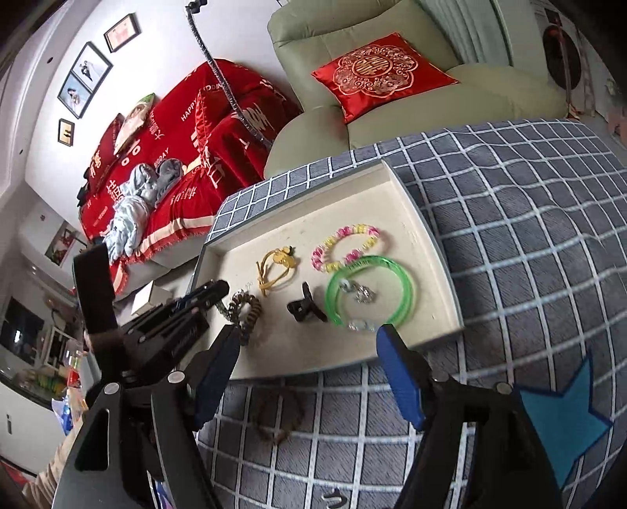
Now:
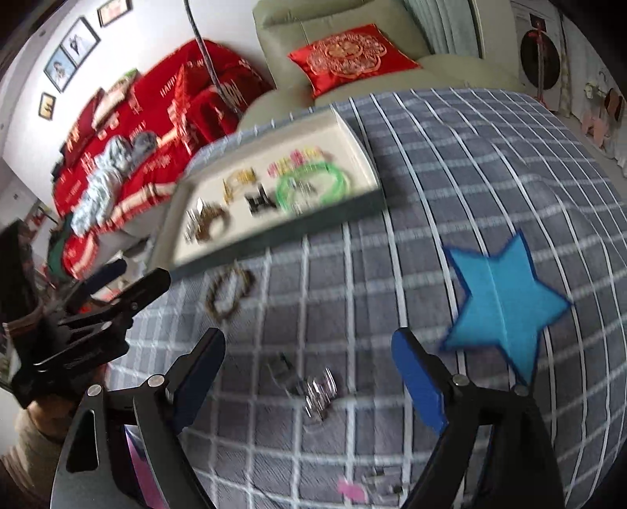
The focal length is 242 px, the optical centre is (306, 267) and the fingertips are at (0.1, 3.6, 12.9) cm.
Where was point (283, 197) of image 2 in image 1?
[334, 307]
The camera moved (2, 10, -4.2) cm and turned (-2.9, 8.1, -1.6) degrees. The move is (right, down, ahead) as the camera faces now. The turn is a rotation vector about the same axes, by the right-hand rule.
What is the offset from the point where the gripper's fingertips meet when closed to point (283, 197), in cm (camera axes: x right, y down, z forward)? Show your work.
Same point in image 1: (334, 307)
Lens distortion: small
With the camera's turn undone = (334, 307) rotated by (2.9, -8.1, 1.6) degrees = (299, 295)
Shift in y = 295 - 197 = 98 px
Pixels from centre = 295 - 267 = 28 px
Depth = (focal length · move down - pixels from centre · move ahead) / shift = (242 · 10 - 28 · (-4.2)) / 98 = (2420 - (-117.6)) / 98 = 2537.6 / 98 = 25.9 cm
Right of the camera ≈ -2.6 cm
Down from the camera ≈ -7.8 cm
Offset = (right, down, depth) - fingertips = (-2.6, -7.8, 25.9) - (0.1, 3.6, 12.9) = (-2.7, -11.4, 13.0) cm
Would the fingertips close on that exact spot? no
